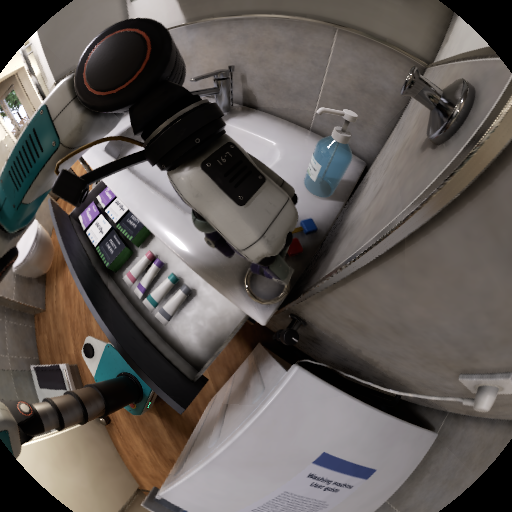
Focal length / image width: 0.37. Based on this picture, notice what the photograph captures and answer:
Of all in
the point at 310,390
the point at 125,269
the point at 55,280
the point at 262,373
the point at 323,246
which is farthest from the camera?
the point at 55,280

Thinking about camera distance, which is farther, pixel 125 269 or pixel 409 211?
pixel 125 269

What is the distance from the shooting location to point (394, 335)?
16.0 centimetres

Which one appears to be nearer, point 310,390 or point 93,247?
point 310,390

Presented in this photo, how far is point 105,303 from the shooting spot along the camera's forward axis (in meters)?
0.361

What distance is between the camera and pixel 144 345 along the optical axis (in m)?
0.363

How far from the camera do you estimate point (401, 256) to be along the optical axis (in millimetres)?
89

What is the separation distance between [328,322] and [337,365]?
54.9cm

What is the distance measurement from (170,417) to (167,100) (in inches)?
56.73

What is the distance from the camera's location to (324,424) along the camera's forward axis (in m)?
0.239

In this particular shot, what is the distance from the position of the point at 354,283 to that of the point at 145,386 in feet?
3.630

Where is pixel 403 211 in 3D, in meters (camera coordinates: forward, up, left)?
(0.072, 0.022, -0.073)

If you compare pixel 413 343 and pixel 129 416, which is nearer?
pixel 413 343

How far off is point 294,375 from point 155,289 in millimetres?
450

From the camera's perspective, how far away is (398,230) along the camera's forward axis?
0.074m

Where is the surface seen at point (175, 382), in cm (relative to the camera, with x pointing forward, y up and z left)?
(31.7, -27.0, 17.2)

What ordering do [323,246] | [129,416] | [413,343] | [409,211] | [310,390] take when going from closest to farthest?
[409,211] < [413,343] < [310,390] < [323,246] < [129,416]

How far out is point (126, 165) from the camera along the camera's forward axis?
0.323ft

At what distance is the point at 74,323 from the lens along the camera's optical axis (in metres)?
0.964

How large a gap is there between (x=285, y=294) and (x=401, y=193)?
204mm

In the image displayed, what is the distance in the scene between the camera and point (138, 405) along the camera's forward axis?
66.4 centimetres

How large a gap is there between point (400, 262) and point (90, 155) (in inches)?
31.04

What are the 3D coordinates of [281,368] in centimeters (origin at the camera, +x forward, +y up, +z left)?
(34.7, -23.6, -5.4)
